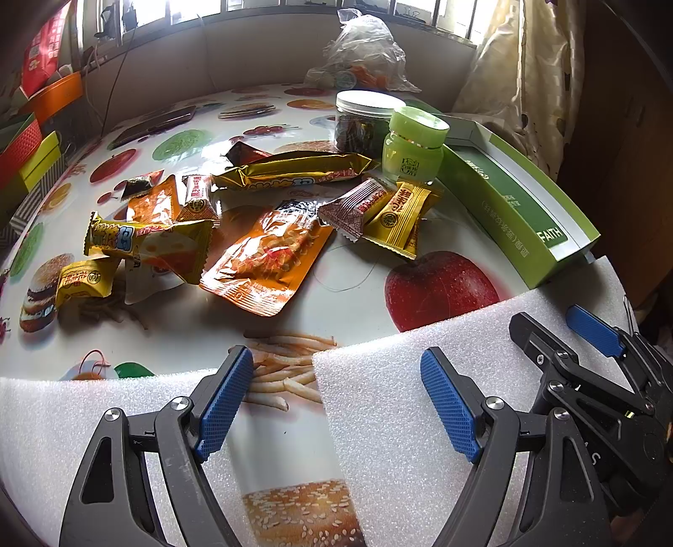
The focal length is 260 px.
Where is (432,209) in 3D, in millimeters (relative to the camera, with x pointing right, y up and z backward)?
(81, 61, -200)

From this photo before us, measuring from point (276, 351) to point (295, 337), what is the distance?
0.48 inches

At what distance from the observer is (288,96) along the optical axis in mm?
387

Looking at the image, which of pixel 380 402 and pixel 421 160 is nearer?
pixel 380 402

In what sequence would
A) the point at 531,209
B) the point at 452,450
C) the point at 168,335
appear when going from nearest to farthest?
1. the point at 452,450
2. the point at 168,335
3. the point at 531,209

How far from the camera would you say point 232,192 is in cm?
19.3

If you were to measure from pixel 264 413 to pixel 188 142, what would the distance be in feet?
1.071

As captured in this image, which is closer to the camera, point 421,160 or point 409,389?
point 409,389

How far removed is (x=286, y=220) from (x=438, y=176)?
161 mm

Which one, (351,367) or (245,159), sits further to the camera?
(245,159)

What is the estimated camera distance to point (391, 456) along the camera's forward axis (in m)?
0.093

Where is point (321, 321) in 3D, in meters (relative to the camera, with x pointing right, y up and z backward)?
(-0.007, -0.021, -0.136)

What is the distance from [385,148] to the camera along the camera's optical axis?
0.657 feet

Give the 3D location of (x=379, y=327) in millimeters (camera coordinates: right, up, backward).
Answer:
(24, -24, -136)

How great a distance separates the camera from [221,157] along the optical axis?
230 millimetres

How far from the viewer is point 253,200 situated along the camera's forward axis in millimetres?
188

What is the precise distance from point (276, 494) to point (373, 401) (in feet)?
0.207

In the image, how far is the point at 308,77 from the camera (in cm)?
42.2

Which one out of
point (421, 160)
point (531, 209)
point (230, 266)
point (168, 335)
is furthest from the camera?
point (531, 209)

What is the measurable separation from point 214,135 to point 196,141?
0.96 inches

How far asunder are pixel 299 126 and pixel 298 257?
0.225 metres

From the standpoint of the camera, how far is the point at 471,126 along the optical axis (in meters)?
0.292

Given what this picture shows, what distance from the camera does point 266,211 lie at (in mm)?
179
